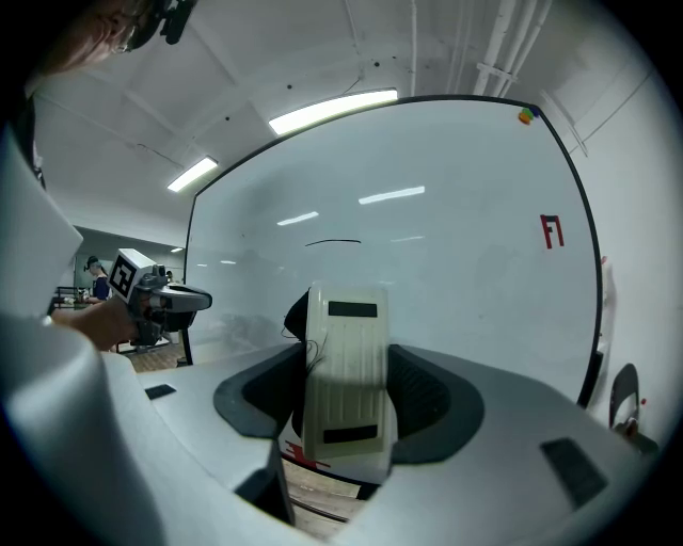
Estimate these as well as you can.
closer to camera (the surface at [252, 213] vs the cream eraser near [344, 363]) ... the cream eraser near [344, 363]
the cream eraser near [344, 363] to the surface at [459, 339] dist ... 0.213 meters
lens-to-surface at [279, 249] distance ... 0.323 meters
